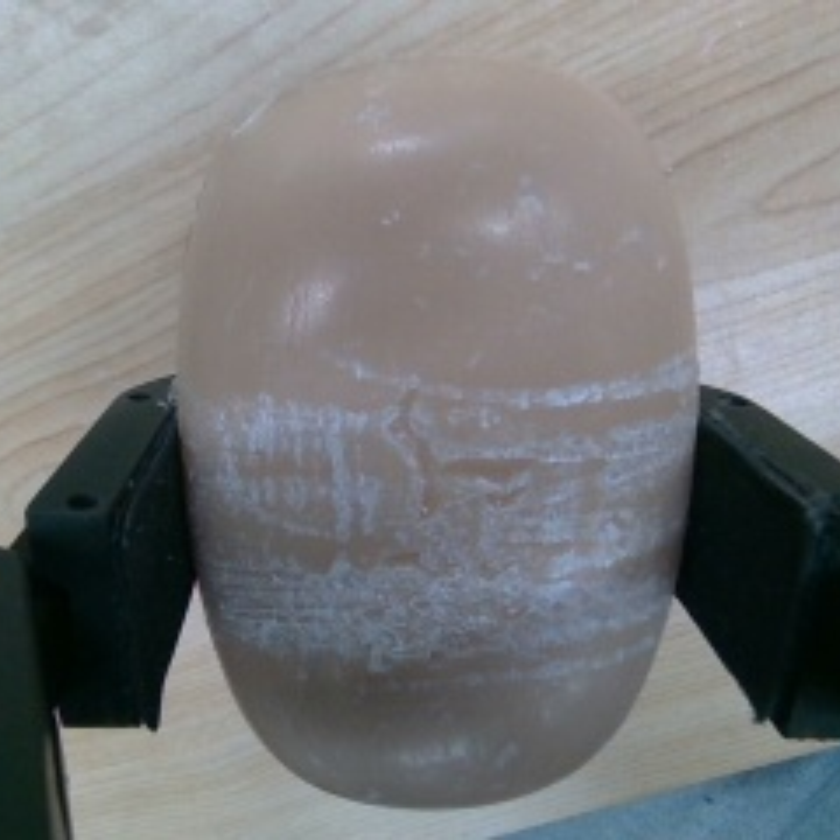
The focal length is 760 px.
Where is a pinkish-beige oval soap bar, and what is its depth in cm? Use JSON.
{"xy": [435, 386], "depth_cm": 6.5}
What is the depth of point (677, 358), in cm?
7.1
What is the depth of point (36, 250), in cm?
12.6
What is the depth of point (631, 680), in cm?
8.1
